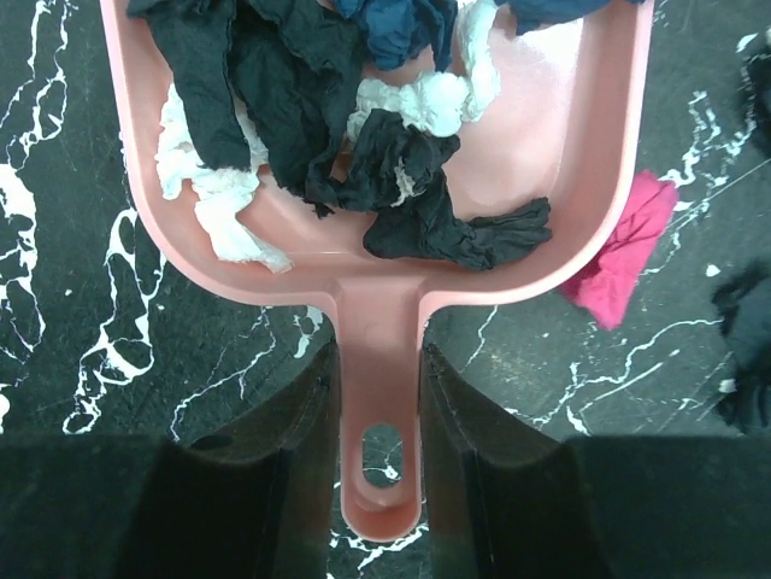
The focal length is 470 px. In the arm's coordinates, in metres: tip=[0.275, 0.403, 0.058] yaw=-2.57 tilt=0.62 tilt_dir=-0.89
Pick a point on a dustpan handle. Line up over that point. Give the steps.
Dustpan handle: at (378, 325)
Spot straight below the gripper: (381, 357)
Error right in the picture ≈ 0.001 m
Error up in the picture ≈ 0.014 m
Picture right, in the arm's axes = (cos(yaw), sin(yaw)) = (cos(-2.57), sin(-2.57)) = (-0.841, -0.541)
Picture up, in the arm's axes = (-sin(yaw), cos(yaw)) = (0.541, -0.841)
Move = error right * picture right + error up * picture up = 0.001 * (-0.841, -0.541) + 0.014 * (0.541, -0.841) = (0.007, -0.012) m
New position = tip + move = (0.275, 0.403) + (0.007, -0.012) = (0.282, 0.391) m
Distance to move = sqrt(0.007^2 + (-0.012)^2) = 0.014 m
Lined up to begin with (within 0.02 m)? 0.014 < 0.02, so yes
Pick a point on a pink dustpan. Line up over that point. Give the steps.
Pink dustpan: at (555, 138)
Spot straight below the gripper: (381, 357)
Error right in the picture ≈ 0.053 m
Error up in the picture ≈ 0.067 m
Picture right, in the arm's axes = (cos(yaw), sin(yaw)) = (cos(-2.57), sin(-2.57)) = (-0.841, -0.541)
Picture up, in the arm's axes = (-sin(yaw), cos(yaw)) = (0.541, -0.841)
Move = error right * picture right + error up * picture up = 0.053 * (-0.841, -0.541) + 0.067 * (0.541, -0.841) = (-0.008, -0.085) m
New position = tip + move = (0.275, 0.403) + (-0.008, -0.085) = (0.267, 0.318) m
Distance to move = sqrt((-0.008)^2 + (-0.085)^2) = 0.085 m
Lined up to begin with (within 0.02 m)? 0.085 >= 0.02, so no
